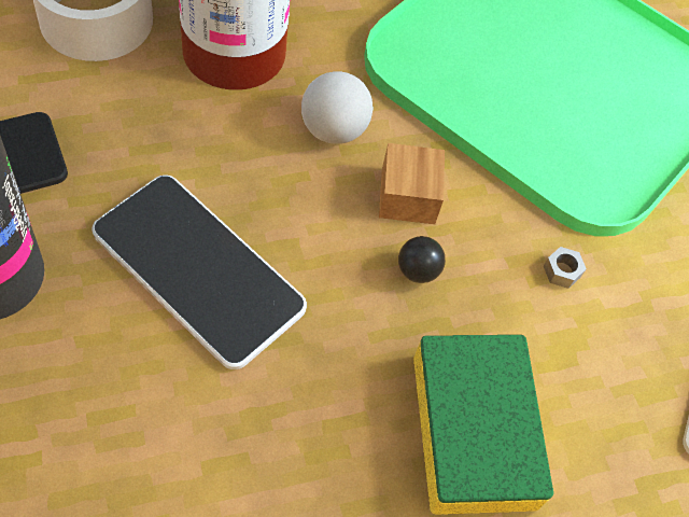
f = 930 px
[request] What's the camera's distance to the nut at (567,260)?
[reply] 71.4cm
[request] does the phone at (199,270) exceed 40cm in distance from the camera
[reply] Yep
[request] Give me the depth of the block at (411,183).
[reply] 70.1cm
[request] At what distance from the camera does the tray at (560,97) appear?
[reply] 80.1cm
